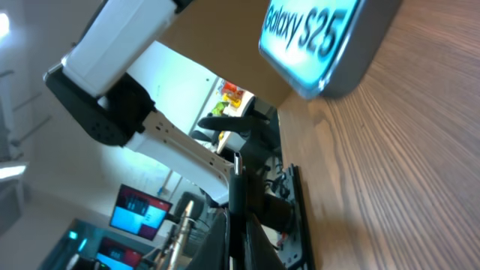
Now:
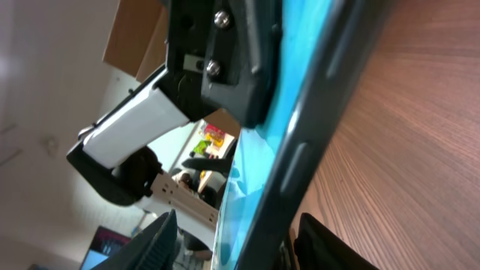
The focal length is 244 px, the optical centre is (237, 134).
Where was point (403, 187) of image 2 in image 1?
[440, 126]
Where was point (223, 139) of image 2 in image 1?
[240, 100]
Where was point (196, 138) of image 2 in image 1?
[214, 99]
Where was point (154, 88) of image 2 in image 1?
out of view
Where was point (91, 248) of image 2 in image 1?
[117, 204]
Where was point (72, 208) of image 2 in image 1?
[101, 170]
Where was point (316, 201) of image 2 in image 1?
[333, 151]
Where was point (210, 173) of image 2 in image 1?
[228, 134]
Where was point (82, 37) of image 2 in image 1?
out of view
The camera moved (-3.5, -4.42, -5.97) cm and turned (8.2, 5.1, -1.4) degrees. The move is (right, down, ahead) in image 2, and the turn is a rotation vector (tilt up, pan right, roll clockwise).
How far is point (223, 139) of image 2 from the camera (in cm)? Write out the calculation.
Same point in image 1: (240, 100)
Lens distortion: small
Without the rotation = (240, 100) rotated by (-8.2, -5.1, 1.4) degrees = (219, 135)
Shift in x = 219 - 223 = -4 px, too small to triangulate
Estimated depth: about 247.9 cm
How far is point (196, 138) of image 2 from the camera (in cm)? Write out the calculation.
Same point in image 1: (214, 99)
Lens distortion: small
Without the rotation = (214, 99) rotated by (-8.2, -5.1, 1.4) degrees = (193, 133)
Shift in y = 133 - 138 = -5 px, too small to triangulate
Estimated depth: about 282.2 cm
